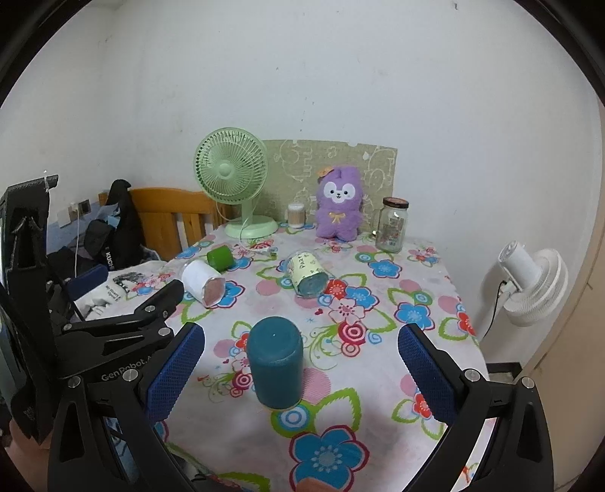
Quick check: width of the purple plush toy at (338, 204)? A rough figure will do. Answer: 5 inches.
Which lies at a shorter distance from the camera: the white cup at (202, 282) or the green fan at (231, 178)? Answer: The white cup.
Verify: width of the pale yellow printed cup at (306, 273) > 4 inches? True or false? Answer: False.
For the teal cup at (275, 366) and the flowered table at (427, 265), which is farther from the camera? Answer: The flowered table.
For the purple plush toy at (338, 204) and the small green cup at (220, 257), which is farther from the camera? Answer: The purple plush toy.
